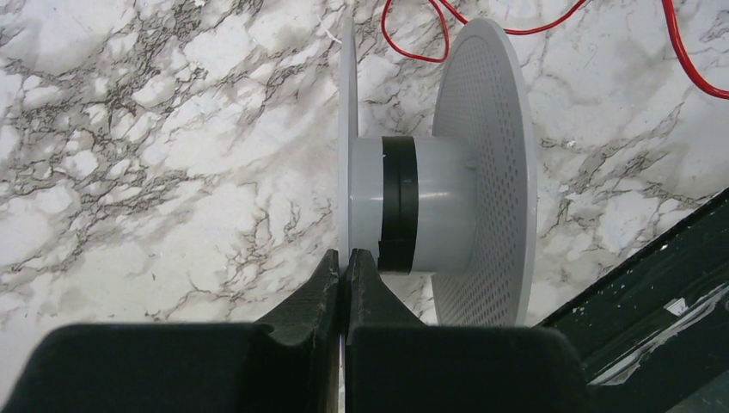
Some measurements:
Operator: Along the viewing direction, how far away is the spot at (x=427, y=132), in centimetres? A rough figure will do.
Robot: Estimated at 32 centimetres.
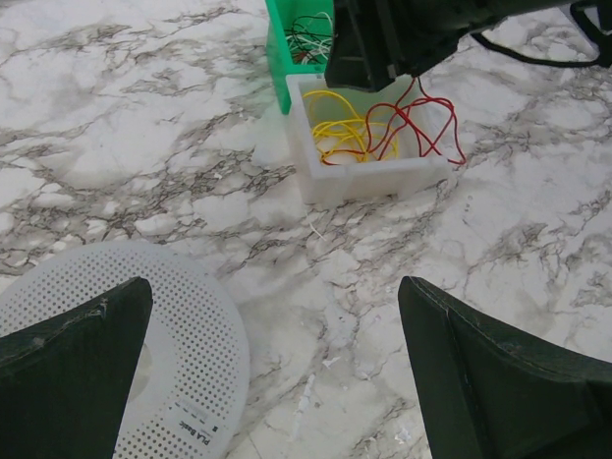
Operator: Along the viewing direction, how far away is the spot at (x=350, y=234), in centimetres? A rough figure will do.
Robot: Estimated at 46 centimetres.
